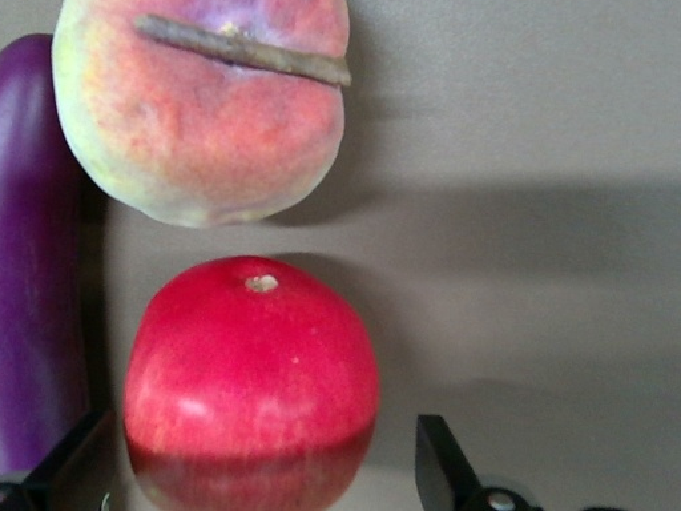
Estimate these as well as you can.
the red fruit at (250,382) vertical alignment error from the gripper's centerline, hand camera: 31 millimeters up
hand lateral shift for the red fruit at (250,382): 2 millimeters left
